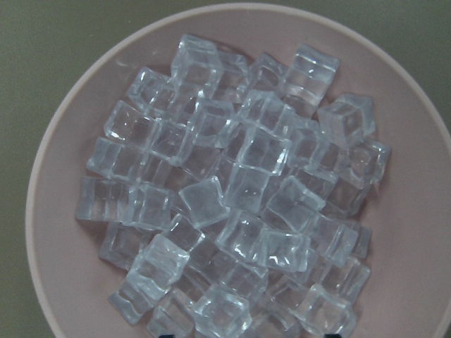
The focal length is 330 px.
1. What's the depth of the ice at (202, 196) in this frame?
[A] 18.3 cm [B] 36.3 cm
[A] 18.3 cm
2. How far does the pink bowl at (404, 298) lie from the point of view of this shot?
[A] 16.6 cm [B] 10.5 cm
[A] 16.6 cm
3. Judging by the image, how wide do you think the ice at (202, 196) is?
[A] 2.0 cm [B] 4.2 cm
[A] 2.0 cm
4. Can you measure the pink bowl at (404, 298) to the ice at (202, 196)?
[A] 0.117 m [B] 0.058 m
[A] 0.117 m
